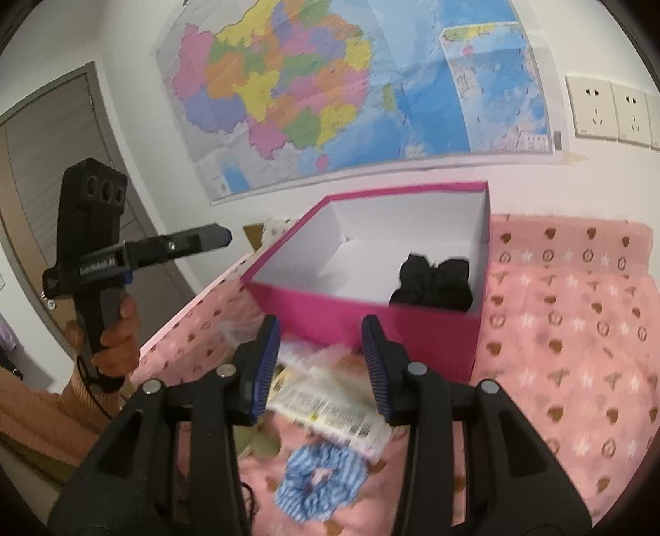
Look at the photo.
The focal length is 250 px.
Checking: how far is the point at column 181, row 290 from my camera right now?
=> I'd say 142.3 centimeters.
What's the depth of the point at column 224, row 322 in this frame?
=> That's 43.9 centimeters.
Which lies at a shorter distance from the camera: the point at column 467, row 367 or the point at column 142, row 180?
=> The point at column 467, row 367 is nearer.
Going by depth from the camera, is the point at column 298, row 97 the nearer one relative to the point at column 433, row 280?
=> No.
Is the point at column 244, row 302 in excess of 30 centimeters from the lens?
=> Yes.
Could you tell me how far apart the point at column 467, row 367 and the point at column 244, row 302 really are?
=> It's about 40.5 centimeters.
